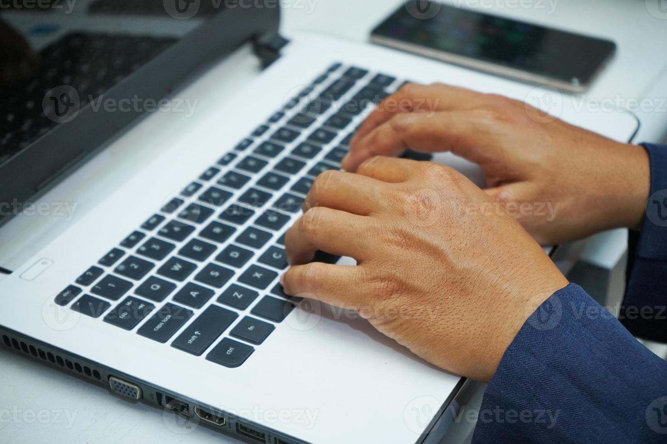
(1) In three-dimensional space, how far apart are the shift key @ (204, 330) and the laptop keyboard @ (228, 232) in centimeters? A rough figure will do. Reply in plain English.
Solution: Somewhere around 9 cm.
